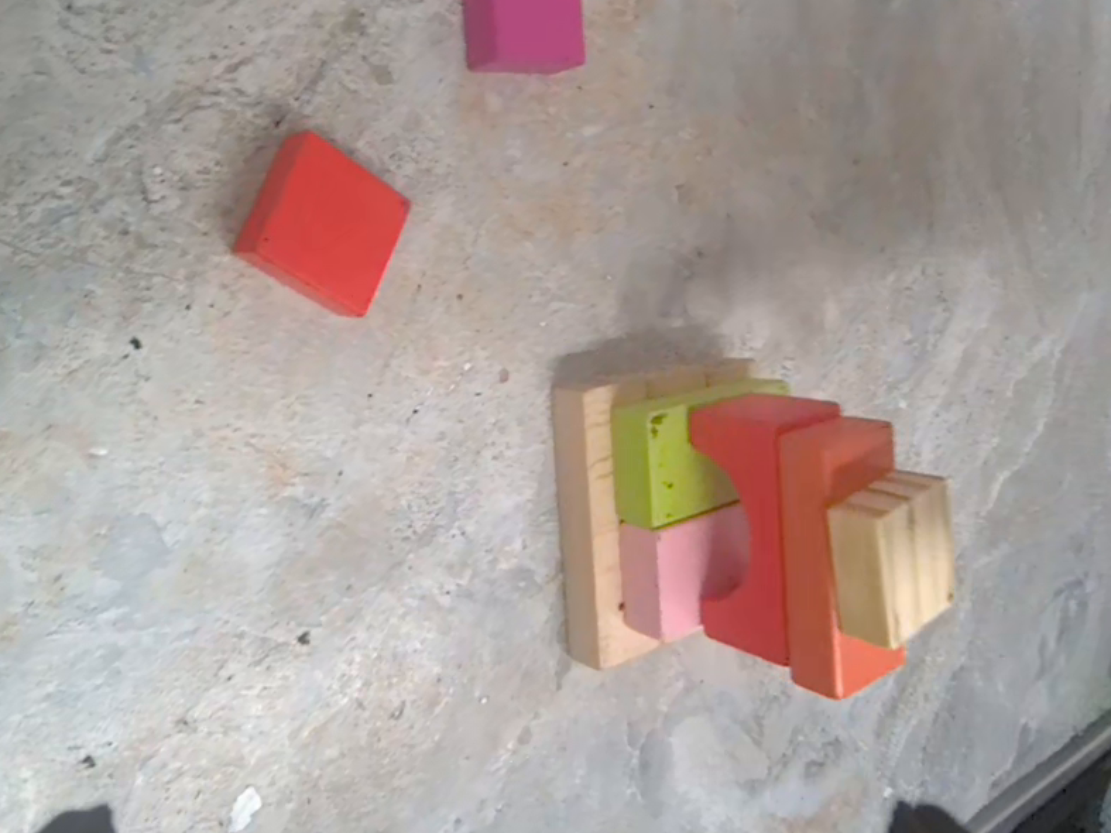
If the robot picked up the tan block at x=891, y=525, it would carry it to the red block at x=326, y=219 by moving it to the left in the frame.
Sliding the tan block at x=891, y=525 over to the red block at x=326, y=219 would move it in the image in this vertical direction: up.
